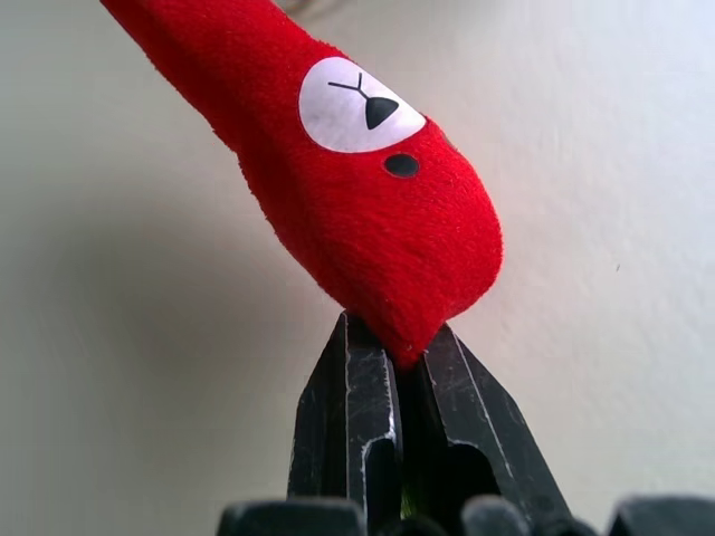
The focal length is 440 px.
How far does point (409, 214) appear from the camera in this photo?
3.21 inches

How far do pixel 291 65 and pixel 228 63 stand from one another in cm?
1.4

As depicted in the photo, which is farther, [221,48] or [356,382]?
[221,48]

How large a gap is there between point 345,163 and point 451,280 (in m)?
0.031

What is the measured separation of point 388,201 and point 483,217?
0.019m

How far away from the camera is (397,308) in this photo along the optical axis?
0.238 ft

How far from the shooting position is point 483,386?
68 millimetres

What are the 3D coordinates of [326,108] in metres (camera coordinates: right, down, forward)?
(-0.005, -0.035, 0.095)

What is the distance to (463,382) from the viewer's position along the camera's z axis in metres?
0.068

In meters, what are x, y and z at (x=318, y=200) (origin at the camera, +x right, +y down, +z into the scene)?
(-0.006, -0.013, 0.085)

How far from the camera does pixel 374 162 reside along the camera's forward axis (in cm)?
8.9

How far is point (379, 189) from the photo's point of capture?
8.5 cm

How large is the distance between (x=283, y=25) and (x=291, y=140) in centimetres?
2.9

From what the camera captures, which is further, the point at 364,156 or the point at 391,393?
the point at 364,156

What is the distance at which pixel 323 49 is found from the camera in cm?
10.0

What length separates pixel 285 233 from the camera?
0.313ft

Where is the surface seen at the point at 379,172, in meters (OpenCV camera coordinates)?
(0.005, -0.019, 0.087)

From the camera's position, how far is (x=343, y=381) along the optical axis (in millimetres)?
67

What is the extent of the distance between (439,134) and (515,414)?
58 mm
